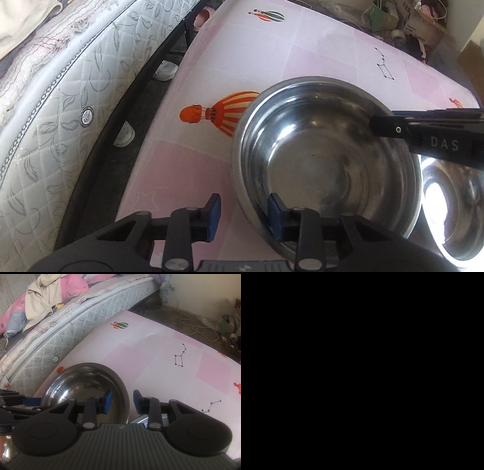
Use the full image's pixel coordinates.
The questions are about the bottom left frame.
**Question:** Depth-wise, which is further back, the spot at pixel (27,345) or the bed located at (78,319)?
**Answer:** The bed located at (78,319).

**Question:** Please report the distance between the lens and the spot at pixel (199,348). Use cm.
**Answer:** Around 25.3 cm.

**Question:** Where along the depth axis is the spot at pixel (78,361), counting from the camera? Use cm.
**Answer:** 27.4 cm from the camera.

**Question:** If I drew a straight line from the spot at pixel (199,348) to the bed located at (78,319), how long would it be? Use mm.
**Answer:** 555 mm or so.

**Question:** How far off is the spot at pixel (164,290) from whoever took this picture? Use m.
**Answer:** 0.980 m, roughly.

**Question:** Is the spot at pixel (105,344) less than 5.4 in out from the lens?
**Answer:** No.

